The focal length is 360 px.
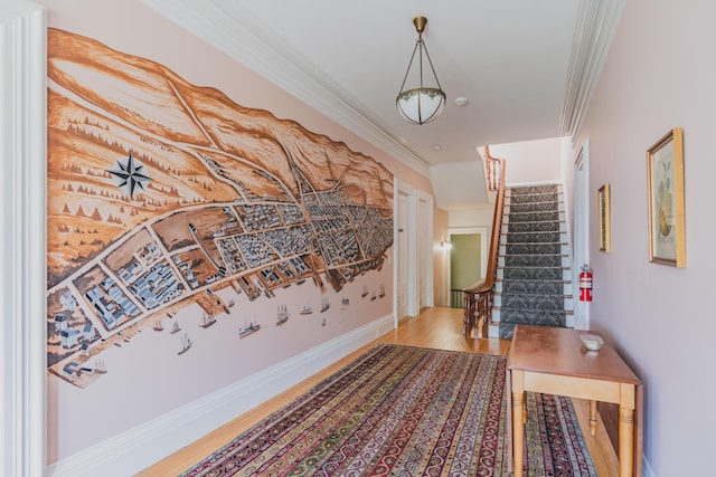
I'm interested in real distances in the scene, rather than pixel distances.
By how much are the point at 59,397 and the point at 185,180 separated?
1295 millimetres

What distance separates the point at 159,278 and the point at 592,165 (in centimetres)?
368

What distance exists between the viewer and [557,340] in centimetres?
229

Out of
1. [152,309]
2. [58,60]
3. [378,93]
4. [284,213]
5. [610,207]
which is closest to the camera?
[58,60]

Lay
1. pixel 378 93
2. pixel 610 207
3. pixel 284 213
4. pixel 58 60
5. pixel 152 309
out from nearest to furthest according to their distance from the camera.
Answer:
pixel 58 60 < pixel 152 309 < pixel 610 207 < pixel 284 213 < pixel 378 93

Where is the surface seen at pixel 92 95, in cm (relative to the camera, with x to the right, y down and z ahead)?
(-134, -72, 182)

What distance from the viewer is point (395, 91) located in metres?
3.68

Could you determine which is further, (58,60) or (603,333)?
(603,333)

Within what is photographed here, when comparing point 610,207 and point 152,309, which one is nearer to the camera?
point 152,309

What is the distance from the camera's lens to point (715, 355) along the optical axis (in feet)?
3.74

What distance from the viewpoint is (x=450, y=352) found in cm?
423

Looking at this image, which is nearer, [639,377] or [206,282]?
[639,377]

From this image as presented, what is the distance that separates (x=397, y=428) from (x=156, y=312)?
1.75m

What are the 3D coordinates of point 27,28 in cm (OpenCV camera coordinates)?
(-143, -91, 156)

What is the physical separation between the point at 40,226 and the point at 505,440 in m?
2.82

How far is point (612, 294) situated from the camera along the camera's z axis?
8.36 ft

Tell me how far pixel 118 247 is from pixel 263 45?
186 cm

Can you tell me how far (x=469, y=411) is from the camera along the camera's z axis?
2.75 meters

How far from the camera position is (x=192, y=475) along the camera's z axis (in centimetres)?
198

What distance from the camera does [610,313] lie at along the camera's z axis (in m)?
2.62

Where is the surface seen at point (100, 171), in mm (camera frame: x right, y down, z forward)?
(-1317, -343, 1843)

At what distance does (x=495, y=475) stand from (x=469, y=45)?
2.97 metres

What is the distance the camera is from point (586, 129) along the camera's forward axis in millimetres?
3658
